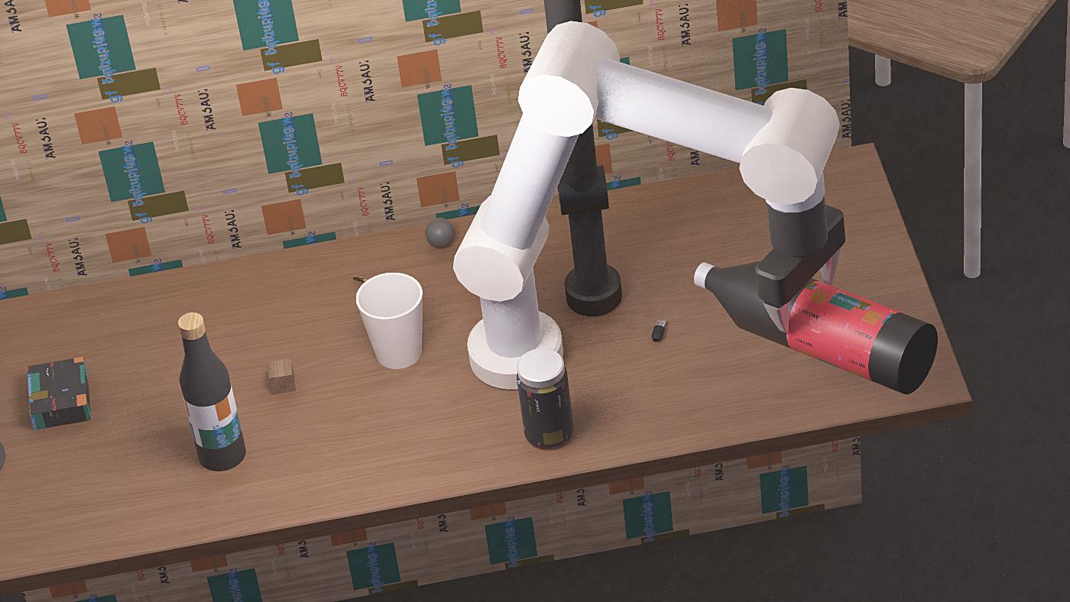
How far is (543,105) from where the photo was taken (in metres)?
3.484

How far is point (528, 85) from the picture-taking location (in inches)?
136.63

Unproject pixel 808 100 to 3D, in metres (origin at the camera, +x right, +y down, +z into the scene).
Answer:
(0.310, -0.228, 3.466)

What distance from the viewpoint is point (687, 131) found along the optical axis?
3465 millimetres

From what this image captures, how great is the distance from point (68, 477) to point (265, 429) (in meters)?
0.251

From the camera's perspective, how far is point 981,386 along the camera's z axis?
5.040 m

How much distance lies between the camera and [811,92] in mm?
3475

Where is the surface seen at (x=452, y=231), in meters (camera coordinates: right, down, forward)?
(-0.109, -0.091, 4.020)

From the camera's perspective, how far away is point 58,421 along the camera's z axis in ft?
12.660

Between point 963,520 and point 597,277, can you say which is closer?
point 597,277

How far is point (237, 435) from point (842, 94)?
1061mm

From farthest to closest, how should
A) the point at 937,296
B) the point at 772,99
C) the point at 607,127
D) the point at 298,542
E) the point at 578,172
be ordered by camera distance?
the point at 937,296 > the point at 298,542 > the point at 607,127 > the point at 578,172 > the point at 772,99

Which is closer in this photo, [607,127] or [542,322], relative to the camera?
[542,322]

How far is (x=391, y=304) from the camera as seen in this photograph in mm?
3890

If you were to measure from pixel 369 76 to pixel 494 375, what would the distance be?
1.747 feet

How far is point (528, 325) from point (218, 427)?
405 mm

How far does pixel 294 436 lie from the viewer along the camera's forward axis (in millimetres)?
3813

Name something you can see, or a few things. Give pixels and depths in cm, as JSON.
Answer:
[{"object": "bottle", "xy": [209, 399], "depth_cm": 369.5}, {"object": "jar", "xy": [544, 398], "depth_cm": 369.0}]
